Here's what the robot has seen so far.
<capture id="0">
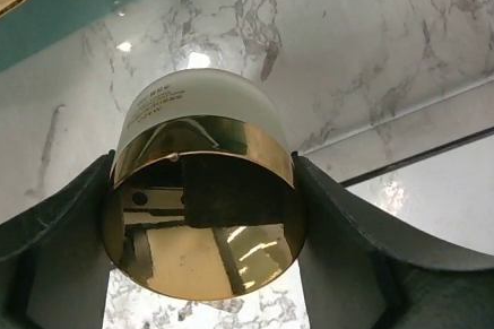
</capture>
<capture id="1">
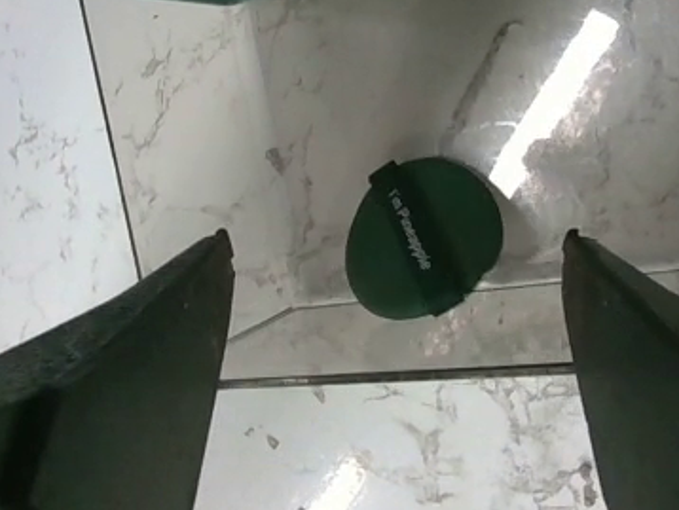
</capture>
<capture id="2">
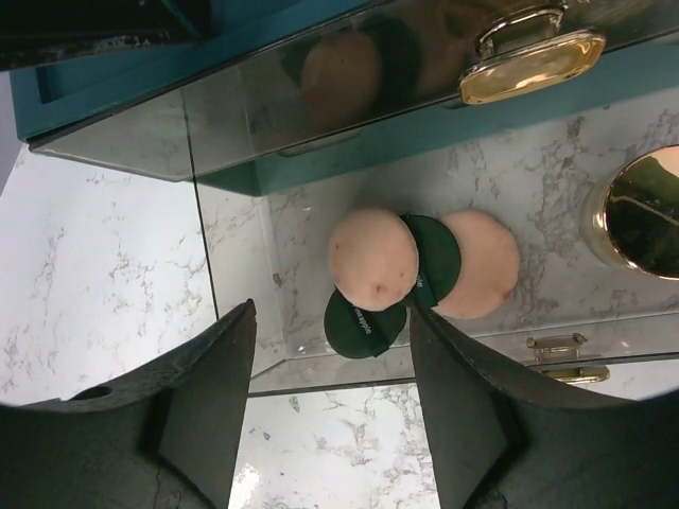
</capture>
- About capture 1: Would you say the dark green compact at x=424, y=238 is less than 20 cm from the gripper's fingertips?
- yep
